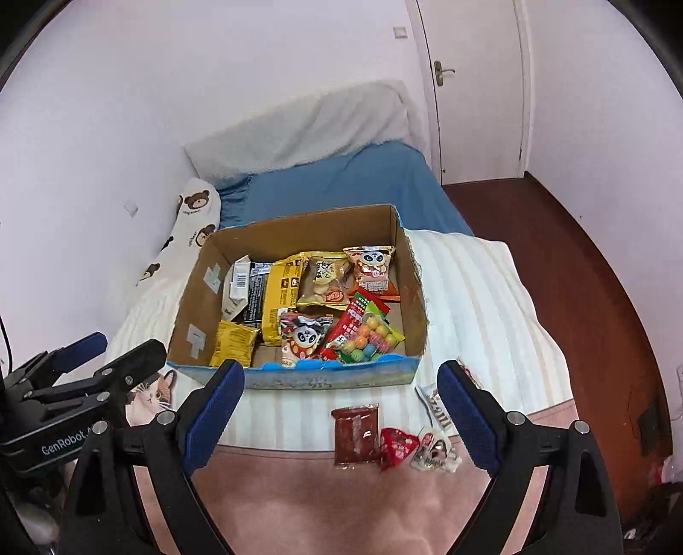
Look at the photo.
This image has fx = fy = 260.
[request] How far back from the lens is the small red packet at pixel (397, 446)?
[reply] 28.3 cm.
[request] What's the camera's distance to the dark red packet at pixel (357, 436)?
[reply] 30.2 cm.
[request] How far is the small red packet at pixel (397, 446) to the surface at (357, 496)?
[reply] 8.8 cm.
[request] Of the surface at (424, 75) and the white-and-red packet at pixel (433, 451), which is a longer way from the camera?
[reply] The surface at (424, 75).
